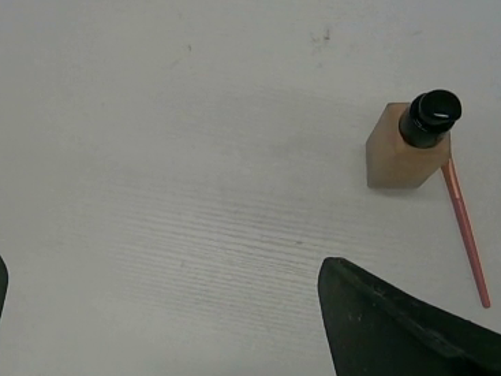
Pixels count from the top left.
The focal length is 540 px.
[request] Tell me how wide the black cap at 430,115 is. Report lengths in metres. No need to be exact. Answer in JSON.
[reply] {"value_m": 0.02}
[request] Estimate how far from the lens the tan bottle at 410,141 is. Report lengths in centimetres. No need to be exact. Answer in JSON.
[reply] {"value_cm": 27}
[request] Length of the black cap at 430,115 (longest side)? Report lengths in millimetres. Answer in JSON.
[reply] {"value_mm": 31}
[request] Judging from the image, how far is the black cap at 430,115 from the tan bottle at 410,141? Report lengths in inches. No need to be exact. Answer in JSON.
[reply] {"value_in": 1}
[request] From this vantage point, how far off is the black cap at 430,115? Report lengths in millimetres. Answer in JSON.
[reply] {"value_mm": 247}
